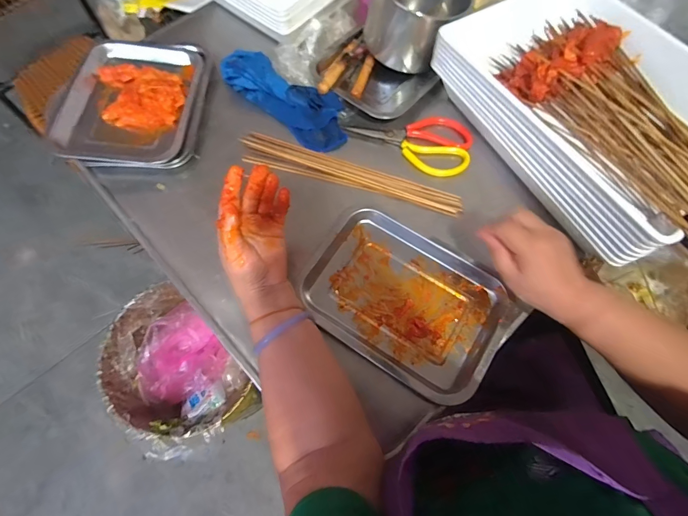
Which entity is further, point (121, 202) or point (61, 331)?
point (61, 331)

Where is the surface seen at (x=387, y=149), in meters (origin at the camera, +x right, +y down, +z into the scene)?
(0.070, -0.174, 0.573)

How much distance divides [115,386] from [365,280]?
0.551m

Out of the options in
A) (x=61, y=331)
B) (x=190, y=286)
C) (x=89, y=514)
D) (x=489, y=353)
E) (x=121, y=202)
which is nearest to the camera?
(x=489, y=353)

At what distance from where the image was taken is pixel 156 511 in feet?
2.865

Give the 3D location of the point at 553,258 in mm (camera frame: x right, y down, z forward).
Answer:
(216, 1, 368)

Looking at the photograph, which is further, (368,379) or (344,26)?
(344,26)

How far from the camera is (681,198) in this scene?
0.410 m

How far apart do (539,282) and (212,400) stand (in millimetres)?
603

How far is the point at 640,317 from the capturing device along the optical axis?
0.354 metres

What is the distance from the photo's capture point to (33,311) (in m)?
1.058

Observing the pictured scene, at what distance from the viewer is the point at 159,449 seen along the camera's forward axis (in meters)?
0.713

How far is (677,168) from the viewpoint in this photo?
41.7 centimetres

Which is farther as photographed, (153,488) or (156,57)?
(153,488)

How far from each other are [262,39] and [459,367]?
0.715 metres

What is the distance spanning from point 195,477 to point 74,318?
0.586 meters

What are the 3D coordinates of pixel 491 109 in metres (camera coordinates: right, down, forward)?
(0.201, -0.202, 0.486)

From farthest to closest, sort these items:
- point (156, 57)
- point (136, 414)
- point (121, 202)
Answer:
point (136, 414), point (156, 57), point (121, 202)

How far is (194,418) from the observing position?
674 mm

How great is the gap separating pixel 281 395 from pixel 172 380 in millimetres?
474

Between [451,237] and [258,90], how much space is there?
0.392 m

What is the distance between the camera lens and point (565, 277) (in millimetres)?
368

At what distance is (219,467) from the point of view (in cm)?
90.3
